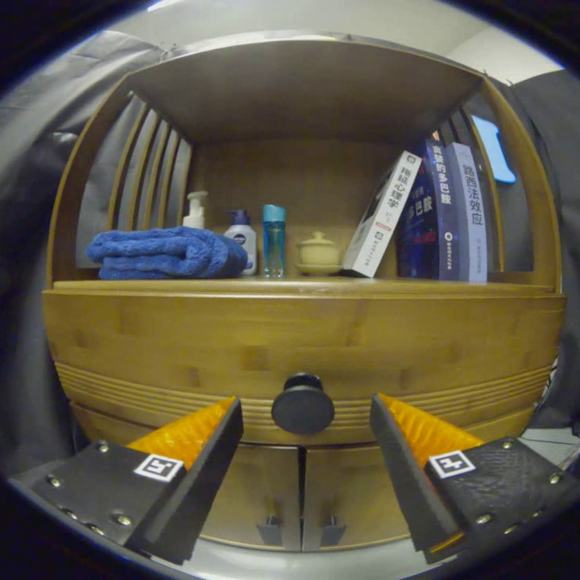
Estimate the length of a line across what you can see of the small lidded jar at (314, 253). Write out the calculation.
True span ≈ 7.2 cm
Opposite edges: (297, 253), (340, 253)
Apparent span = 340 - 297 = 43 px
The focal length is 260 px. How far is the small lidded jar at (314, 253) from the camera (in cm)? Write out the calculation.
Distance from the camera = focal length · true span / apparent span = 260 · 7.2 / 43 = 43.5 cm
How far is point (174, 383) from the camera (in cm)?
18.1
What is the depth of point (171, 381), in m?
0.181
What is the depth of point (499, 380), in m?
0.186
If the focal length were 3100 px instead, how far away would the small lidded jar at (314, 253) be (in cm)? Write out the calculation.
Distance from the camera = focal length · true span / apparent span = 3100 · 7.2 / 43 = 519.1 cm
